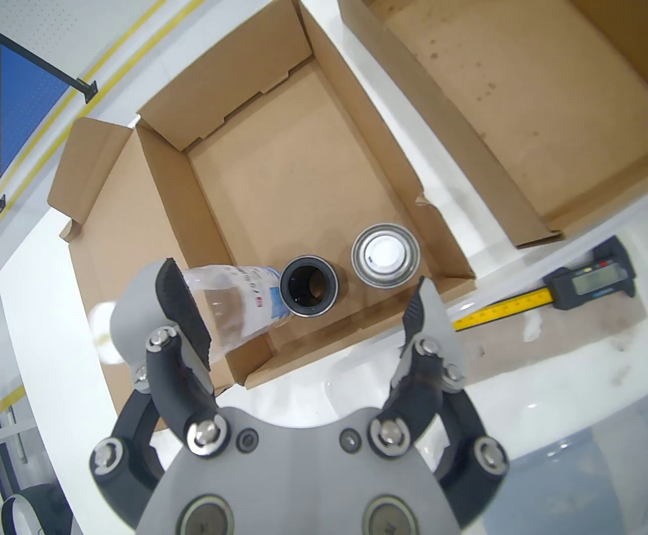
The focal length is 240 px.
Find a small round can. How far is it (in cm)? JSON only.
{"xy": [386, 253], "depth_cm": 14.1}
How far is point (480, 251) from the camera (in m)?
0.22
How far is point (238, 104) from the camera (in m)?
0.29
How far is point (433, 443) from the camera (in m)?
0.23
